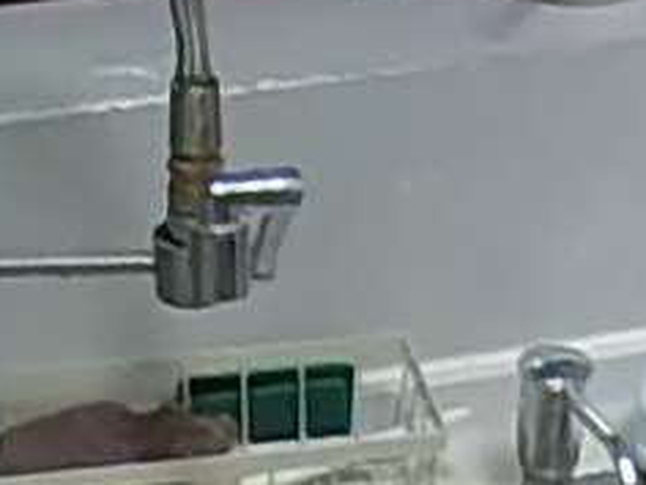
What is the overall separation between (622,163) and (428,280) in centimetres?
14.7

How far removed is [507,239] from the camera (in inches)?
39.97

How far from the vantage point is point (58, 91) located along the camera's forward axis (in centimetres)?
82.7

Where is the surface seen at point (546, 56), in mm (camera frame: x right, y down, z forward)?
(115, -96, 877)

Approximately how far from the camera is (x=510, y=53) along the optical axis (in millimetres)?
868

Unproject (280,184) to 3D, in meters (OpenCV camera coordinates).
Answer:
(-0.016, -0.022, 0.635)

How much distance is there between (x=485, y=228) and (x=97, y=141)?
0.937 ft

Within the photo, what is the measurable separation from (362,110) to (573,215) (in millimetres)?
180

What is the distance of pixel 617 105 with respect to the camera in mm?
923

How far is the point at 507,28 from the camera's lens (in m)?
0.89

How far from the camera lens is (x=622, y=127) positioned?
94.2cm

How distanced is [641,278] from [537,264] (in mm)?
73

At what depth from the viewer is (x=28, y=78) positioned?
836 mm

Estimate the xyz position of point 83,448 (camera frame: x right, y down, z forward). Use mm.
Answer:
(-114, 97, 796)

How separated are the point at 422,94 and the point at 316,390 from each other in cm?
16.5

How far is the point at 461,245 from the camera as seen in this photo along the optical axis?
3.342ft

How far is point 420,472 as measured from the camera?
863mm
